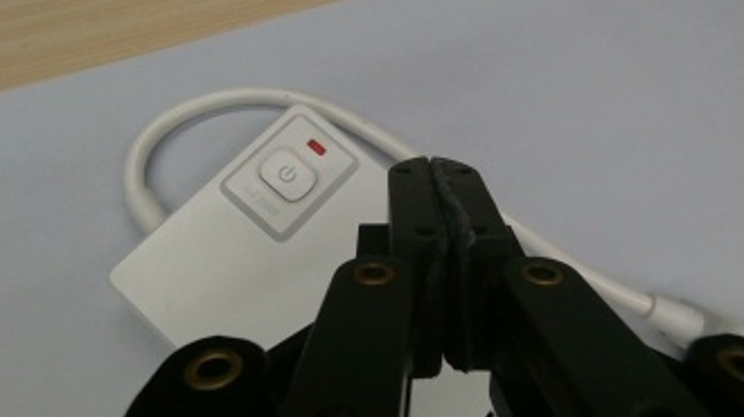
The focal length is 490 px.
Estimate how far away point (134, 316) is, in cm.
16.4
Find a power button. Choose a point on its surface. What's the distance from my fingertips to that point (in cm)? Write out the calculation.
Where the fingertips would meet: at (439, 224), depth ≈ 11.2 cm
Power button: at (287, 174), depth ≈ 15.9 cm
Forward = object depth - fingertip depth = 15.9 - 11.2 = 4.7 cm
Right of the fingertips ≈ -4.5 cm
Down from the fingertips ≈ -1.3 cm
Straight-line distance = √(forward² + right² + down²) = √(4.7² + (-4.5)² + (-1.3)²) = 6.6 cm
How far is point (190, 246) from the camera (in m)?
0.15
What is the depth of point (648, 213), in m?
0.19
